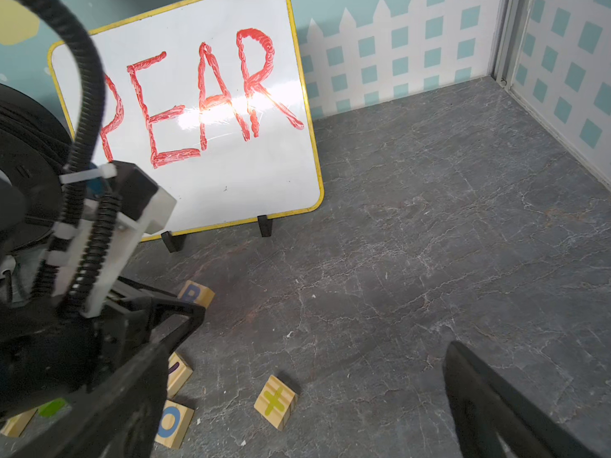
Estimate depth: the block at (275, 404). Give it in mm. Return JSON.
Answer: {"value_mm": 258}
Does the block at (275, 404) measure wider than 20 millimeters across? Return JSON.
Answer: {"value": true}
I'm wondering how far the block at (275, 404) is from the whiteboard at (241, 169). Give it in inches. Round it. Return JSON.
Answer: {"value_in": 10}
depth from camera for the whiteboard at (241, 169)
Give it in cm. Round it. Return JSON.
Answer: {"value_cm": 40}
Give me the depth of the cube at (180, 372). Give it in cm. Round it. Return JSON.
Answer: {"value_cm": 30}
